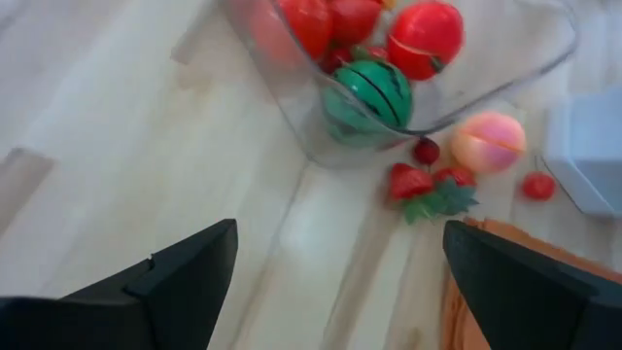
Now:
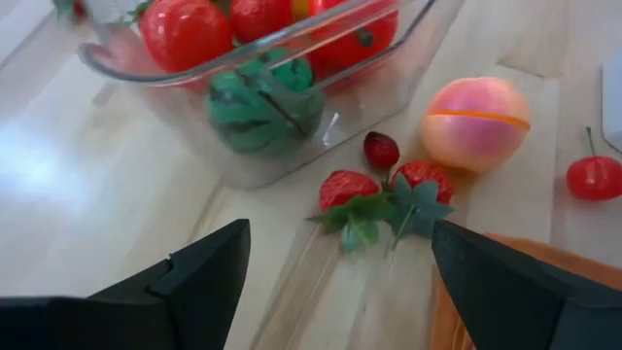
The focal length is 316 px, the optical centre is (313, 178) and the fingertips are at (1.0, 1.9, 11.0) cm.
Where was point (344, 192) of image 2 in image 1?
[419, 185]
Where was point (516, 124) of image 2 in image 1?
[517, 153]
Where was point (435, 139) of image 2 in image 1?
[468, 152]
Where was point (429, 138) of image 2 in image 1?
[460, 149]
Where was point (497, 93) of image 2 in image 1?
[513, 131]
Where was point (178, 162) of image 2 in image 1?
[271, 135]
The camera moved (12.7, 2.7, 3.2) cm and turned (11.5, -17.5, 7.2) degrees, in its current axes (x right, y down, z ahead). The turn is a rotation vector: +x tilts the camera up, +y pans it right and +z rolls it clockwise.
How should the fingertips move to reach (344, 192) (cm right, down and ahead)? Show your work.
In image 1: (419, 185)
Lens distortion: small
Corrected for the turn = (419, 185) rotated by (-11.5, 17.5, -7.2) degrees = (552, 234)
Disparity in x = 552 - 344 = 208 px
Pixels from centre = 552 - 313 = 239 px
Depth = (focal length * move right - pixels from centre * move ahead) / disparity = (316 * 12.7 - 239 * 3.2) / 208 = (4013.2 - 764.8) / 208 = 3248.4 / 208 = 15.6 cm
Right of the camera = (x - centre x) * depth / focal length = (344 - 313) * 15.6 / 316 = 1.5 cm
Down from the camera = (y - centre y) * depth / focal length = (192 - 178) * 15.6 / 316 = 0.7 cm
Offset = (right, down, depth) - fingertips = (1.5, 0.7, 15.6) - (1.0, 1.9, 11.0) = (0.5, -1.2, 4.6) cm
Between the fingers? no
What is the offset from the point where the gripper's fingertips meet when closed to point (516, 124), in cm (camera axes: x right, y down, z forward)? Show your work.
In image 1: (517, 153)
Lens distortion: small
Corrected for the turn = (517, 153) rotated by (-11.5, 17.5, -7.2) degrees = (690, 179)
Disparity in x = 690 - 516 = 174 px
Pixels from centre = 690 - 313 = 377 px
Depth = (focal length * move right - pixels from centre * move ahead) / disparity = (316 * 12.7 - 377 * 3.2) / 174 = (4013.2 - 1206.4) / 174 = 2806.8 / 174 = 16.1 cm
Right of the camera ≈ 10.5 cm
Down from the camera ≈ -2.8 cm
Offset = (right, down, depth) - fingertips = (10.5, -2.8, 16.1) - (1.0, 1.9, 11.0) = (9.5, -4.7, 5.1) cm
Between the fingers? no
